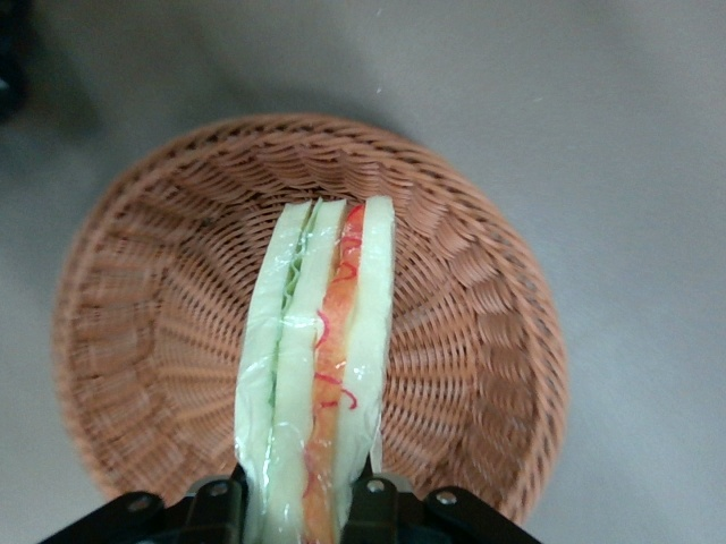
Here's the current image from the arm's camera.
Q: How far into the scene is the wedge seen at x=319, y=375, counting from the camera in mm? Return JSON.
A: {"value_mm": 129}
Q: Depth estimate for the surface at x=440, y=343, please. (in mm) Return JSON.
A: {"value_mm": 270}
Q: How much distance separates the camera from the surface at x=74, y=197 in mm? Return JSON.
A: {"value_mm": 289}
